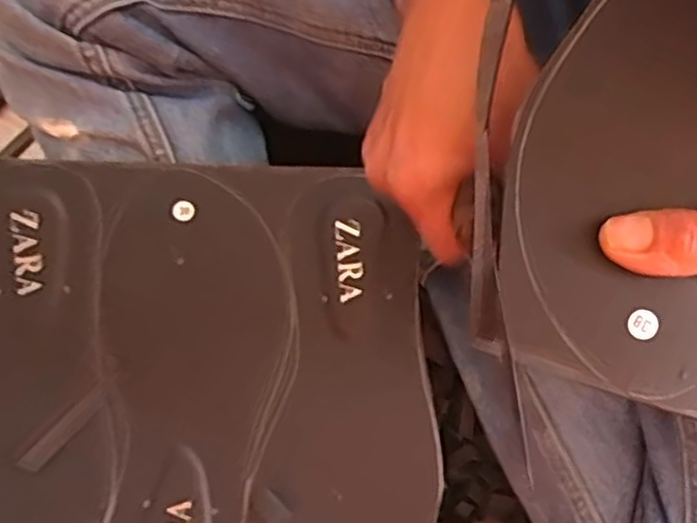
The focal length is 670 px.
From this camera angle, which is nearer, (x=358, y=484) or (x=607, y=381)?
(x=607, y=381)

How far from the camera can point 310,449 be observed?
0.376 m

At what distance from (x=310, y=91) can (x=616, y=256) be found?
273 millimetres

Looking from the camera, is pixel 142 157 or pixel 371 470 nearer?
pixel 371 470

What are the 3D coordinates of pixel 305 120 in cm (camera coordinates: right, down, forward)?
(-2.2, -9.1, 45.7)

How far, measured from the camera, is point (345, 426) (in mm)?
376

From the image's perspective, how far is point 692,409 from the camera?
0.207 metres

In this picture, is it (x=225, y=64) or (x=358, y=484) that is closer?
(x=358, y=484)

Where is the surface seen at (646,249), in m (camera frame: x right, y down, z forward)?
(0.101, -0.004, 0.211)

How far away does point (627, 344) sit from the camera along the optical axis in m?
0.218

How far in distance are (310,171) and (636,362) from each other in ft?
0.757

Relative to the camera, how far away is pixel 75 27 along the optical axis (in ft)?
1.303

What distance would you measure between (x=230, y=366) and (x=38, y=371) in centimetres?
9.7

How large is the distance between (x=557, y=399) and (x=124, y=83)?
0.299 m

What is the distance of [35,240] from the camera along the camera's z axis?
41.2 cm

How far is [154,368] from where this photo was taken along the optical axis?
39.7 cm

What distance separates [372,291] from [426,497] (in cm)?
11.7

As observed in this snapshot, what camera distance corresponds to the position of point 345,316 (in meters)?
0.380

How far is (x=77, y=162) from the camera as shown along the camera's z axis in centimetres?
41.6

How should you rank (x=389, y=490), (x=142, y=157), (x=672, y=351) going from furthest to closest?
1. (x=142, y=157)
2. (x=389, y=490)
3. (x=672, y=351)

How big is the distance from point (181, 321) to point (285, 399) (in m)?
0.071

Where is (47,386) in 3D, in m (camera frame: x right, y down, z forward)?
(-0.150, 0.067, 0.402)

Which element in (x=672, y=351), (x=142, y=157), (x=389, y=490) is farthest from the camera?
(x=142, y=157)
